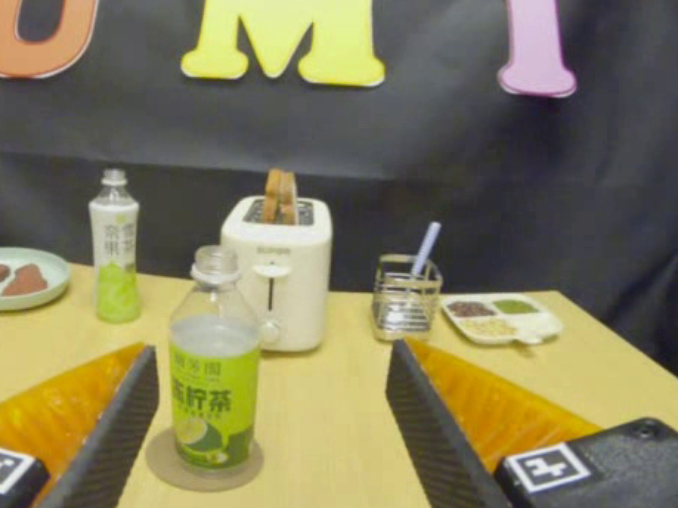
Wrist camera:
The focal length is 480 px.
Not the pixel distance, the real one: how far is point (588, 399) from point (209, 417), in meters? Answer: 0.381 m
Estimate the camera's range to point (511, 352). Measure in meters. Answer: 0.569 m
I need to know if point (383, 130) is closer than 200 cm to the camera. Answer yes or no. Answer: yes
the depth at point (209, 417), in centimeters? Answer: 29.8 cm
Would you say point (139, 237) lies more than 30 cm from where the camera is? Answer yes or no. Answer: yes
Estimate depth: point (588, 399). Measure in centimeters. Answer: 43.5 cm
